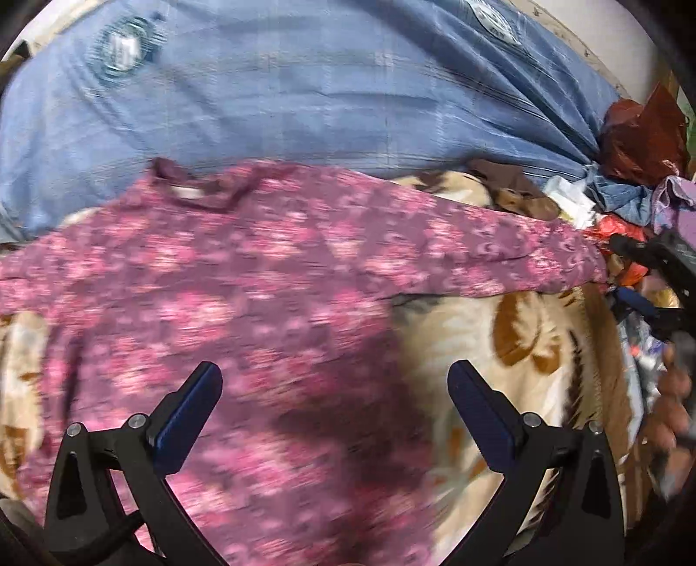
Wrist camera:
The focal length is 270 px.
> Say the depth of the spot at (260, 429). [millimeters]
184
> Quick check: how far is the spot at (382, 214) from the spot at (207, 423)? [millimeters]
286
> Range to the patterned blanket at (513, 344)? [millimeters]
229
